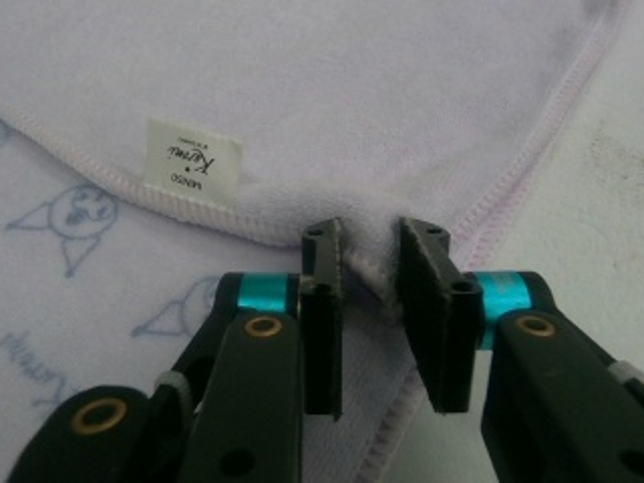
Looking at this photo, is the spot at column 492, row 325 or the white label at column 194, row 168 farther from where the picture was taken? The white label at column 194, row 168 is the farther one.
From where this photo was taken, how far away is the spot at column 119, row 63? That's 16.6 cm.
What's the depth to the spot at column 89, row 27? The spot at column 89, row 27 sits about 17.7 cm away.
